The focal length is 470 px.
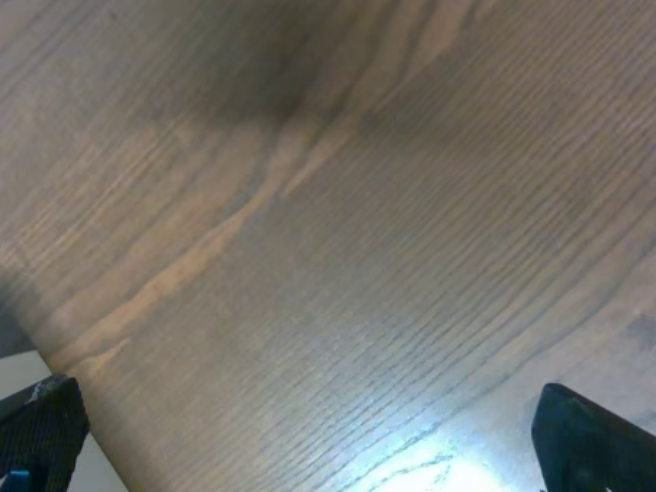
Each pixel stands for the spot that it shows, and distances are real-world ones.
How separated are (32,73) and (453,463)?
1.252 ft

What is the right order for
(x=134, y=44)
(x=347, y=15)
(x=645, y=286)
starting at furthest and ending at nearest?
(x=134, y=44), (x=347, y=15), (x=645, y=286)

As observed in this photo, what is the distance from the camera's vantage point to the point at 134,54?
0.313 m

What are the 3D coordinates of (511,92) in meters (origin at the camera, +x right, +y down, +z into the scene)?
(0.104, -0.088, 0.274)

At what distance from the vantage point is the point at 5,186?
1.067ft

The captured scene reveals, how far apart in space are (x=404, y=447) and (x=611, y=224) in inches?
6.74

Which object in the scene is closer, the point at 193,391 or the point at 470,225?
the point at 470,225

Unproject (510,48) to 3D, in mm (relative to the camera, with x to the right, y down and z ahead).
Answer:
(104, -113, 275)

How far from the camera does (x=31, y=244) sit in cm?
32.0

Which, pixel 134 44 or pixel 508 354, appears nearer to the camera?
pixel 508 354

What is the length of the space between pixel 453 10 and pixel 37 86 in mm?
286

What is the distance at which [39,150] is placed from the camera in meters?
0.322

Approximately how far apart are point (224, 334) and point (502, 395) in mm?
169

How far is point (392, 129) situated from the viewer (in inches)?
11.19

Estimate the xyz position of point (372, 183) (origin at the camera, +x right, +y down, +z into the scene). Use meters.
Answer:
(0.026, -0.037, 0.285)

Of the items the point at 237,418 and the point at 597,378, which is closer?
the point at 597,378

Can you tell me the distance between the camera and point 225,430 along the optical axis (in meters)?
0.295

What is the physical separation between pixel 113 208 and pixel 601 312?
304 millimetres

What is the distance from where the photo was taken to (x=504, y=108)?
0.275 m

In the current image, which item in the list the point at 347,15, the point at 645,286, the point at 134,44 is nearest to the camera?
the point at 645,286

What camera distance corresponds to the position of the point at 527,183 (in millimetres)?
272

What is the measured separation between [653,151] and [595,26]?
0.076 m

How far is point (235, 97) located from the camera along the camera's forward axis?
0.985 ft
